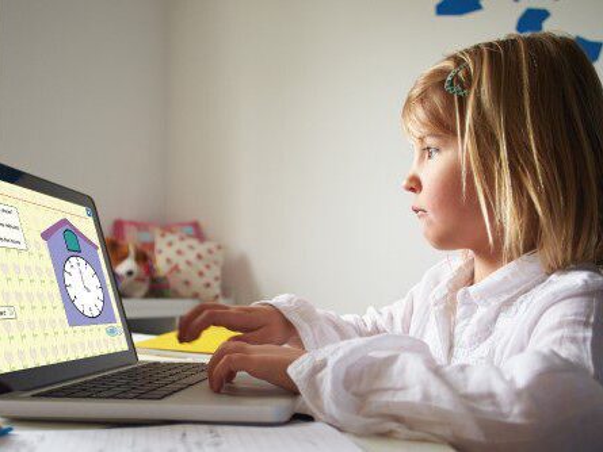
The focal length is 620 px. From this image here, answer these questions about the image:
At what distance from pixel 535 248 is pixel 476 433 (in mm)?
345

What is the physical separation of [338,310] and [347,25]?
3.75ft

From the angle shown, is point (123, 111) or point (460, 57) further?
point (123, 111)

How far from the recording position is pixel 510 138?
71cm

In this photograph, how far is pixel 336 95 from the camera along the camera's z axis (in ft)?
8.26

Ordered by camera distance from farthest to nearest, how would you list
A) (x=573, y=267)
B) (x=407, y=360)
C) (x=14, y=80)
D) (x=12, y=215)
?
(x=14, y=80) → (x=573, y=267) → (x=12, y=215) → (x=407, y=360)

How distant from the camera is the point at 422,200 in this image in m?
0.79

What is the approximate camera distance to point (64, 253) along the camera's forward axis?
0.65 metres

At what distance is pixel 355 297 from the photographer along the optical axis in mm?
2422

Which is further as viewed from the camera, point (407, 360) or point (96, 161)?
point (96, 161)

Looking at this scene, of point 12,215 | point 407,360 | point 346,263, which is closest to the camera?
point 407,360

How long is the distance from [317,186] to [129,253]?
793 millimetres

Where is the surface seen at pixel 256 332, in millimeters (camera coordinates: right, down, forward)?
(-59, 140, 820)

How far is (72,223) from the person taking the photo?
691mm

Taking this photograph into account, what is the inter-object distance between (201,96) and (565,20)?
59.9 inches

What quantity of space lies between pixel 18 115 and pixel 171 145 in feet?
3.02

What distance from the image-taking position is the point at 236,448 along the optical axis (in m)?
0.37

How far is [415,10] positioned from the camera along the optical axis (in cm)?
235

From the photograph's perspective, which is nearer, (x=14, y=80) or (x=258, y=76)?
(x=14, y=80)

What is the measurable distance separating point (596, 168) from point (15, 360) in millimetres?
633

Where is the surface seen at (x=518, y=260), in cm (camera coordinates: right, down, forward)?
(24, 4, 72)

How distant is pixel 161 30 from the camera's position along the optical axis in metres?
2.89

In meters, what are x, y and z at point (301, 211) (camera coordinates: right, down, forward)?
(0.00, -0.06, 2.57)
